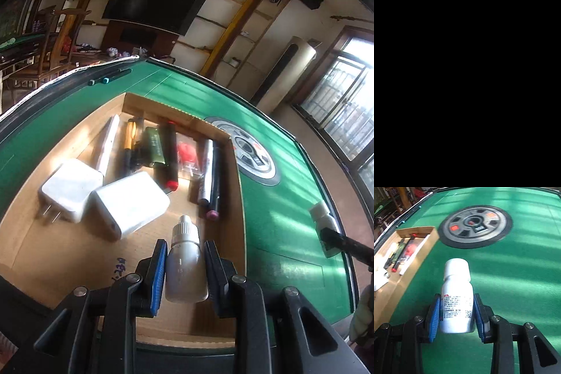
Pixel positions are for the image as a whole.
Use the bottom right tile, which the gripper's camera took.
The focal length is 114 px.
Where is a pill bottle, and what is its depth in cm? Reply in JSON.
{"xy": [457, 299], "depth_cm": 10.0}
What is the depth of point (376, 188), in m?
2.046
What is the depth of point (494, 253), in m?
0.232
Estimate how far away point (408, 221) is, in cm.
48.4
